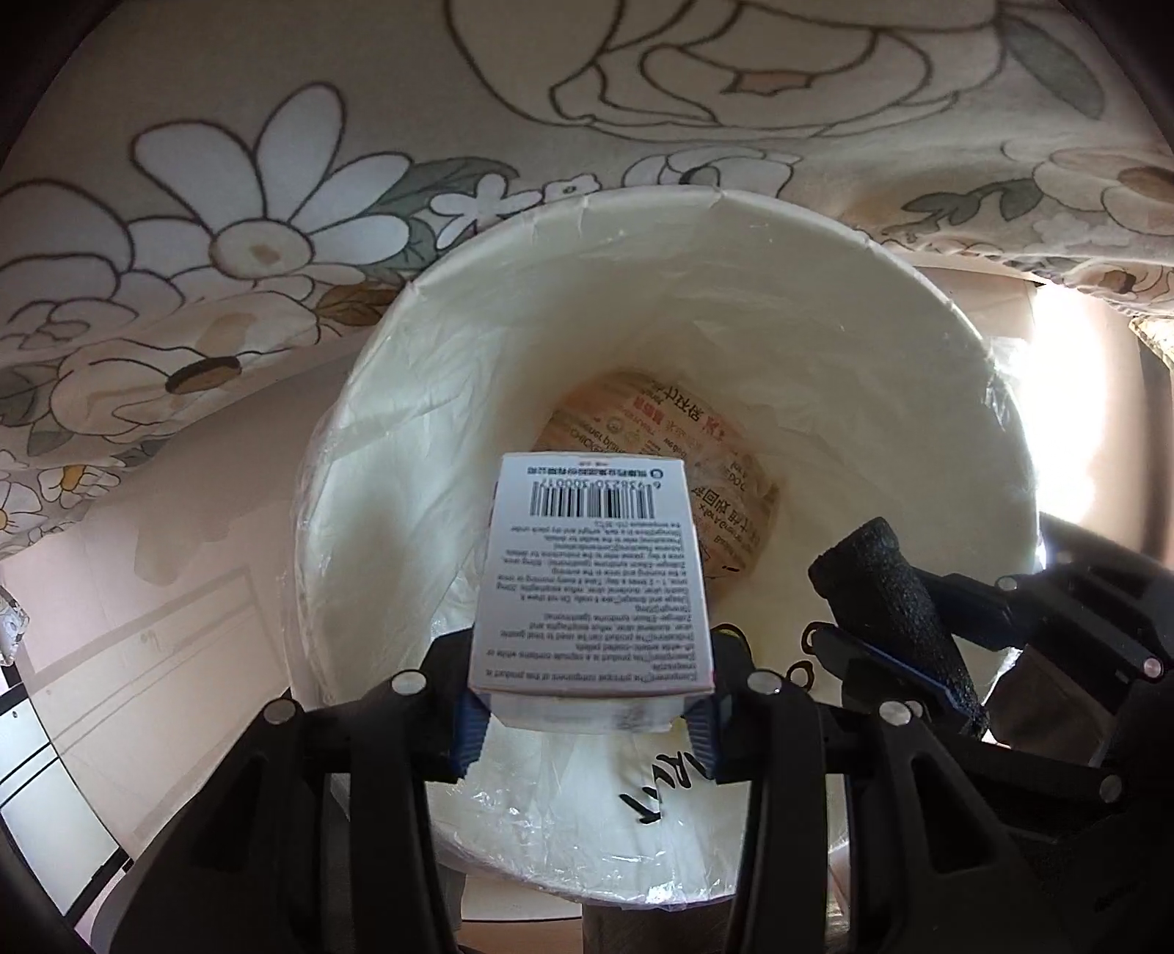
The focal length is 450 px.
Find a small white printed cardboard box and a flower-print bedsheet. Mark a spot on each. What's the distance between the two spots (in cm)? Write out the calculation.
Small white printed cardboard box: at (591, 573), depth ≈ 8.4 cm
Flower-print bedsheet: at (293, 183), depth ≈ 4.4 cm
Offset across the image ≈ 7.5 cm
Depth offset = 8.4 − 4.4 = 4.0 cm
Straight-line distance = √(offset across the image² + depth offset²) = √(7.5² + 4.0²) = 8.5 cm
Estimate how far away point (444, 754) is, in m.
0.062
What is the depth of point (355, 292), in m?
0.090
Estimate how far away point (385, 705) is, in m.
0.068
